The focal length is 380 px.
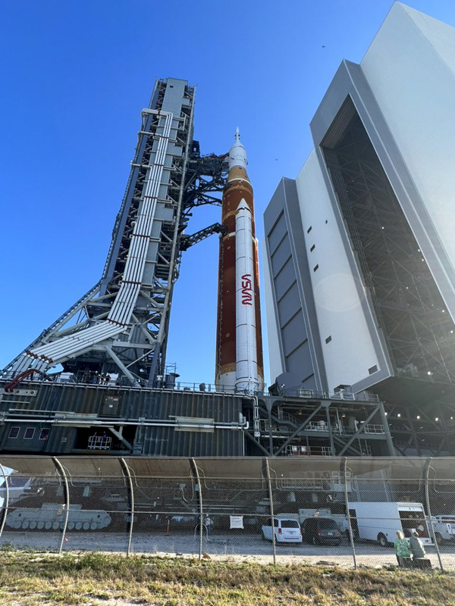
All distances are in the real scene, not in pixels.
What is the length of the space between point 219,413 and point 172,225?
910 inches

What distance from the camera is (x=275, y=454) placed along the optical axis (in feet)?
99.6

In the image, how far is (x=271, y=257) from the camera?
2510 inches

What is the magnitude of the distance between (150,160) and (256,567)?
44.3 m

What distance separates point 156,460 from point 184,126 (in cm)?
4794

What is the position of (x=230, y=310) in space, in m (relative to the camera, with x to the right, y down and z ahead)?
(0.35, 0.82, 38.69)

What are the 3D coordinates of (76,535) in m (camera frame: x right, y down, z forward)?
(-6.67, 10.33, 16.73)

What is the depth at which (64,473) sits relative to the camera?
11.7 meters

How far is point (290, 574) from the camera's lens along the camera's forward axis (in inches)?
403

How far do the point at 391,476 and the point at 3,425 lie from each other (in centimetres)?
2510

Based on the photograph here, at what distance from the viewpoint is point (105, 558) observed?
1073cm

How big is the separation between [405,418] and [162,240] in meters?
33.8

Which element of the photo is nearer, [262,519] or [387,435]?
[262,519]

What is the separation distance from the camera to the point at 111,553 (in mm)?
12031

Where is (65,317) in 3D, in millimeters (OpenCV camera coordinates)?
(-15681, 1432, 36594)

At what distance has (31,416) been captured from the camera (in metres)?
26.8

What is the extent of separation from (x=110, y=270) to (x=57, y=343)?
35.5ft

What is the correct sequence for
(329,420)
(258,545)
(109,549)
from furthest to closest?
(329,420)
(258,545)
(109,549)

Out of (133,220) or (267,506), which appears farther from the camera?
(133,220)

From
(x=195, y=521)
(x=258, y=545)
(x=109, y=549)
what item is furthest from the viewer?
(x=195, y=521)

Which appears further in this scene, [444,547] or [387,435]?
[387,435]

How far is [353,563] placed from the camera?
38.8ft

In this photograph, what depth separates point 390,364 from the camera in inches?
1393
